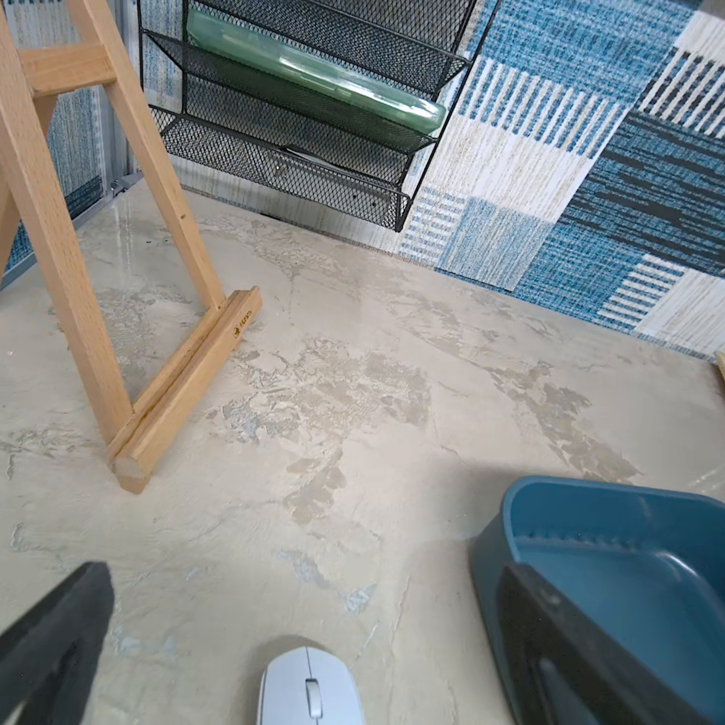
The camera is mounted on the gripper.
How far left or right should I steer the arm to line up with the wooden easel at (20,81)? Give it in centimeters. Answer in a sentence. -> The arm's lateral step to align the jaws with the wooden easel at (20,81) is 13.1 centimeters to the left.
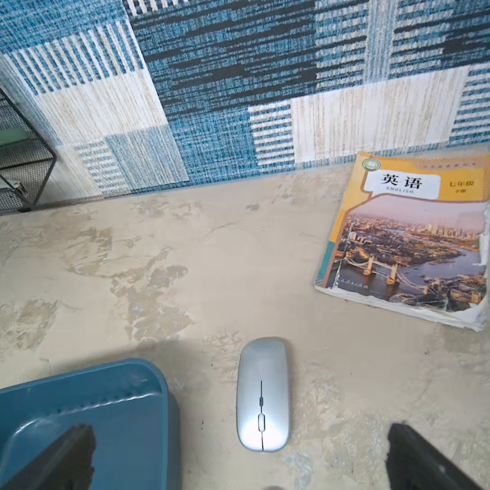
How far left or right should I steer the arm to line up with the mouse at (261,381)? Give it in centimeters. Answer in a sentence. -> The arm's lateral step to align the jaws with the mouse at (261,381) is 2.2 centimeters to the right.
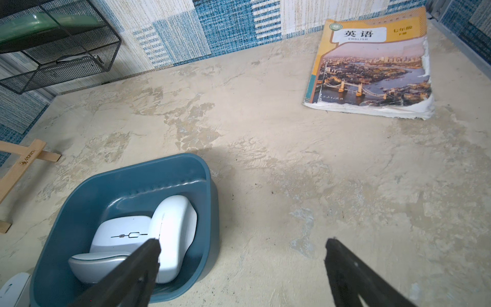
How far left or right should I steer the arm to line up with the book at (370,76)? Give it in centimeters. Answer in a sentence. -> The arm's lateral step to align the jaws with the book at (370,76) is 23.2 centimeters to the right.
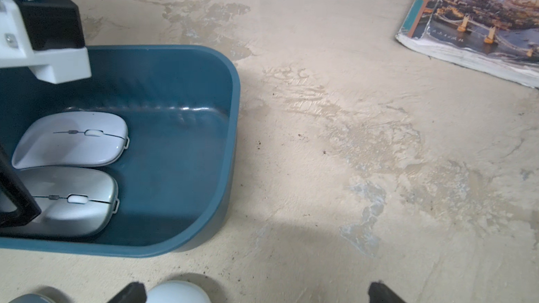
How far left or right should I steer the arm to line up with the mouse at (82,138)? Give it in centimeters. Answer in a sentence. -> The arm's lateral step to align the jaws with the mouse at (82,138) is 17.5 centimeters to the left.
